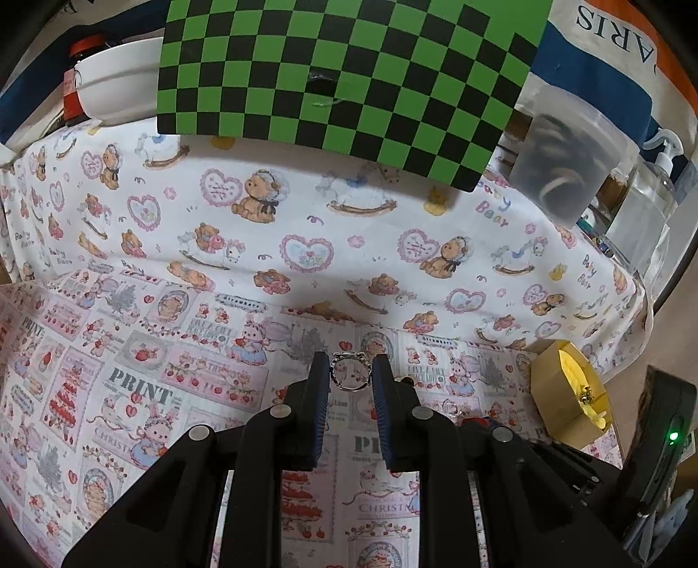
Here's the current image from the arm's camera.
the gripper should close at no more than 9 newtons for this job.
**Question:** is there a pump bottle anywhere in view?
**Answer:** yes, on the right side

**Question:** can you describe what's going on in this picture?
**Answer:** a black two-fingered gripper is reaching over a surface covered in cutesy printed fabric, with a small silvery ring between its fingertips. a green and black checkered panel hangs over the top, and there's a yellow box off to the right. a white bowl, a clear plastic container and a pump bottle sit around the back edges.

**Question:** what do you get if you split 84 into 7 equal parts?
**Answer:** each part is 12.

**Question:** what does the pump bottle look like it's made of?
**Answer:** it looks like clear plastic with a white pump top.

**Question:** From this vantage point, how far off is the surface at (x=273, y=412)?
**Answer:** 7.6 cm

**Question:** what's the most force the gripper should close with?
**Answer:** it should use no more than 9 newtons.

